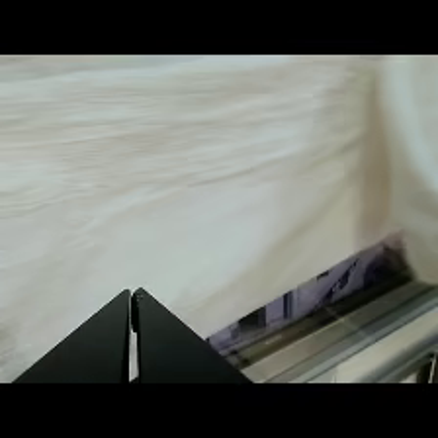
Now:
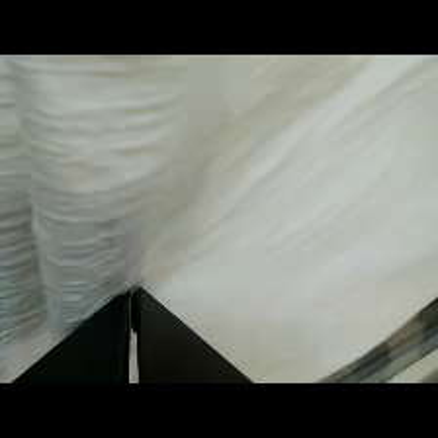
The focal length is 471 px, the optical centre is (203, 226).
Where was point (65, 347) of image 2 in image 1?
on the gripper
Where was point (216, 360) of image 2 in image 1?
on the gripper
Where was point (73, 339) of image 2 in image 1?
on the gripper
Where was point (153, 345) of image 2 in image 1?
on the gripper
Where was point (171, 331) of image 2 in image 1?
on the gripper
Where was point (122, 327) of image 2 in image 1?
on the gripper
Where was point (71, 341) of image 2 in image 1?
on the gripper
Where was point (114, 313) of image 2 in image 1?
on the gripper
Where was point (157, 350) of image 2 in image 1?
on the gripper
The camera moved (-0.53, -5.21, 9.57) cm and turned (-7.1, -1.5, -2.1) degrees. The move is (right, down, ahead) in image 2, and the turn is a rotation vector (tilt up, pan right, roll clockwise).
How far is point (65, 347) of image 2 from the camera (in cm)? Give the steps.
Match in image 1: it moves with the camera, so can't triangulate
Depth by eye: about 11.4 cm
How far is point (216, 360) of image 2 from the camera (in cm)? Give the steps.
Match in image 1: it moves with the camera, so can't triangulate
Depth by eye: about 10.9 cm
